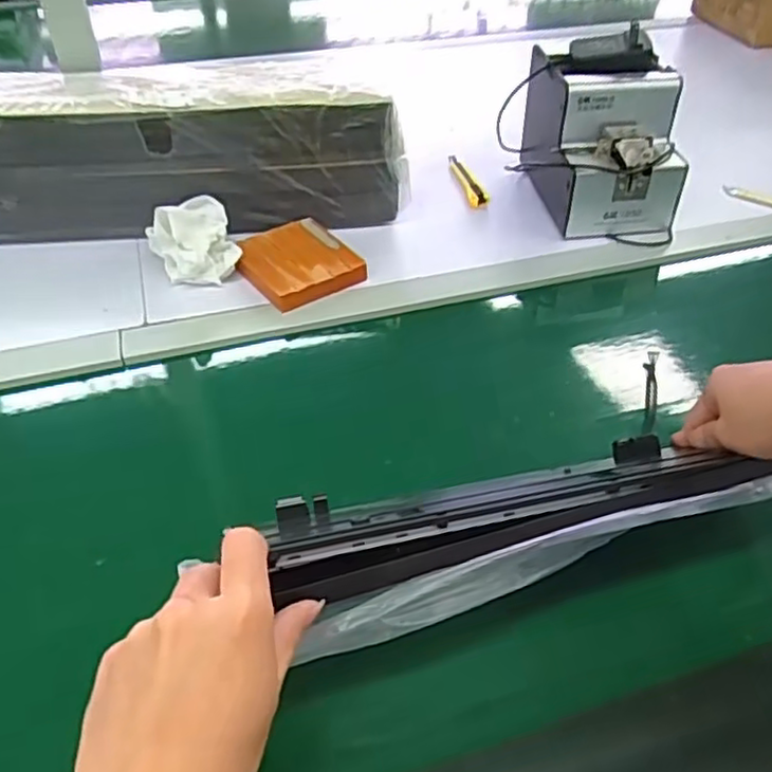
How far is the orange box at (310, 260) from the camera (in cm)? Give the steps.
Opposite edges: (250, 284), (347, 246)
Real size ≈ 10.5 cm
Apparent size = sqrt((347 - 250)^2 + (284 - 246)^2) = 104 px
Focal length ≈ 710 px
Depth = focal length * real size / apparent size = 710 * 10.5 / 104 = 71.7 cm
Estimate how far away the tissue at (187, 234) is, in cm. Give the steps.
Opposite edges: (149, 248), (240, 248)
Real size ≈ 8.9 cm
Apparent size = 240 - 149 = 91 px
Depth = focal length * real size / apparent size = 710 * 8.9 / 91 = 69.4 cm
